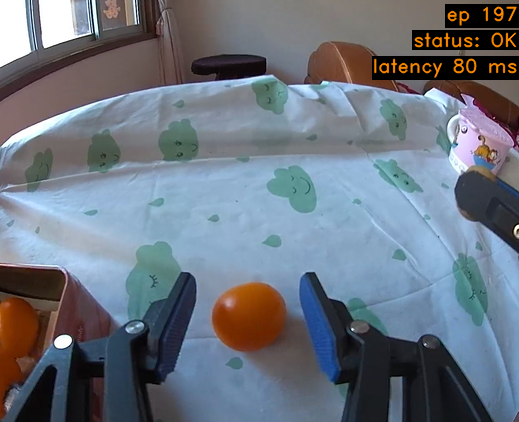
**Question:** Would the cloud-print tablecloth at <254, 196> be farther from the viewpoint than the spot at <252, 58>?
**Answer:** No

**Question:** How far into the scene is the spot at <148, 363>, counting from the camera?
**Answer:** About 6.0 centimetres

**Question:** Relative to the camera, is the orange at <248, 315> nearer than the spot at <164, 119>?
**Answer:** Yes

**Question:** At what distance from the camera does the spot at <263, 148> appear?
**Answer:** About 27.0 centimetres

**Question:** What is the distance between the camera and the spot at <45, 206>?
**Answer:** About 19.1 centimetres

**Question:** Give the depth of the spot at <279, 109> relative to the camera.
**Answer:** About 28.0 centimetres

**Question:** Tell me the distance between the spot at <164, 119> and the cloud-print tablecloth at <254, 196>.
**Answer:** About 14.1 centimetres

